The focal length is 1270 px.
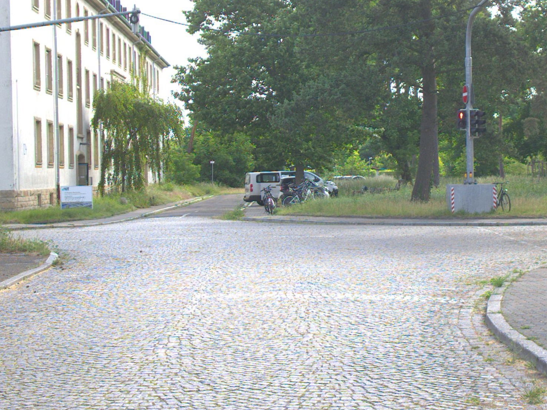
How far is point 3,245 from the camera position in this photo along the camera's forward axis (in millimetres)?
24145

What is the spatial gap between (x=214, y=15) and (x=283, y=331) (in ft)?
162

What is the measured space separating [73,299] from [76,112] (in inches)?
1920

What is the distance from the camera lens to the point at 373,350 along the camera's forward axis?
11346 millimetres

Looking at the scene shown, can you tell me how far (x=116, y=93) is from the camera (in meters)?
71.0

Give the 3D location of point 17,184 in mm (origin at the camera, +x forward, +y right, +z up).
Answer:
(52296, -10542, 854)

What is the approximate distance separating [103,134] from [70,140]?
11.9 meters

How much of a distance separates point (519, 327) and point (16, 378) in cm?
506

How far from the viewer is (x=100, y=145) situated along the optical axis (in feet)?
239

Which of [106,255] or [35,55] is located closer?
[106,255]

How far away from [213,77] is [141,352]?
50321 millimetres

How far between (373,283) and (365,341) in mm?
5878

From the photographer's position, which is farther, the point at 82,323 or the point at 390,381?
the point at 82,323

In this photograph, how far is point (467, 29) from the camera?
43973mm

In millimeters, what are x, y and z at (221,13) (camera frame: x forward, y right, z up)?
(61550, -2528, 9220)

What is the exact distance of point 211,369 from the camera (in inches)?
397

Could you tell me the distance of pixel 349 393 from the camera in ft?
29.6

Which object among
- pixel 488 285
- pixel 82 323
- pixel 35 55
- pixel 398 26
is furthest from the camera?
pixel 35 55

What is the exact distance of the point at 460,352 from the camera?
37.3 ft

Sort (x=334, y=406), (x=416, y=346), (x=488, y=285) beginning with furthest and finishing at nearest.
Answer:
(x=488, y=285) > (x=416, y=346) > (x=334, y=406)

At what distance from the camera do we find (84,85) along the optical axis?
220ft

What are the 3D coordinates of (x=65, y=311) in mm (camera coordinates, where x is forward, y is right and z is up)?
(14895, -2442, -1240)

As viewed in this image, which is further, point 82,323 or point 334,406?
point 82,323
